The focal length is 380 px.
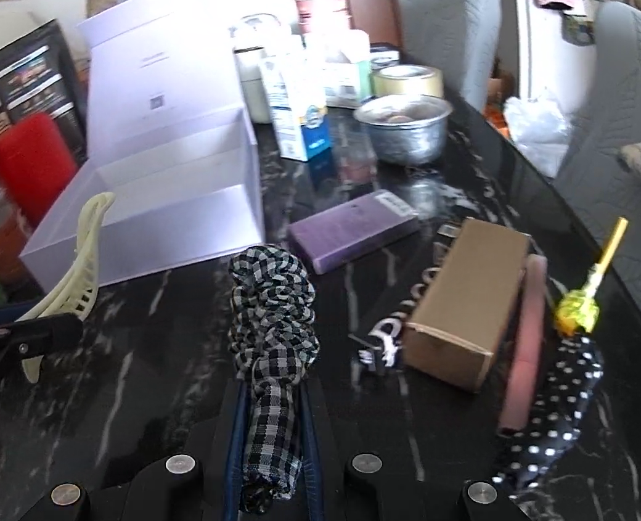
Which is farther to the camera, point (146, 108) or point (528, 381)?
point (146, 108)

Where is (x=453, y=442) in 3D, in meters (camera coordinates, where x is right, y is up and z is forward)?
(0.069, -0.088, 0.165)

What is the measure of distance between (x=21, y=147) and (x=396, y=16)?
3956mm

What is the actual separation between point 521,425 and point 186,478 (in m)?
0.156

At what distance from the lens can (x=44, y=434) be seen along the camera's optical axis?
0.187 meters

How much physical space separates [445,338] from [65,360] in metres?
0.268

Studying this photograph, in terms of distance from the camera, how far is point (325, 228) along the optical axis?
28.4 cm

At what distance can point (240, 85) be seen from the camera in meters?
0.443

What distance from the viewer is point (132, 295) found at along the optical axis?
0.938 feet

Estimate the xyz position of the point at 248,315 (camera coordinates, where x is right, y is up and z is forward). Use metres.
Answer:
(-0.026, -0.020, 0.135)

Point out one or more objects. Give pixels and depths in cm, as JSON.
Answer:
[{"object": "brown carton", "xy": [462, 301], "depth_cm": 18.4}, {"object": "bowl", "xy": [404, 127], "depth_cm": 32.8}, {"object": "checked scrunchie", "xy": [272, 311], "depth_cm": 13.3}, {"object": "purple pack", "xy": [352, 229], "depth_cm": 27.8}]

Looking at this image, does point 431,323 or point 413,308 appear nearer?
point 431,323

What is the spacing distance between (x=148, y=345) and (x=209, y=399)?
7.1 cm

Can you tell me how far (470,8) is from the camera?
1.551 ft

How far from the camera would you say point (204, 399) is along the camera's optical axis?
0.668 feet

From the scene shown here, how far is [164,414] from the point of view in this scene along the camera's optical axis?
0.197 meters

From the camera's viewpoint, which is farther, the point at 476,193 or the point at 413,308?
the point at 476,193

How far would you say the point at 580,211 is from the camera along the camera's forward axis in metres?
0.429
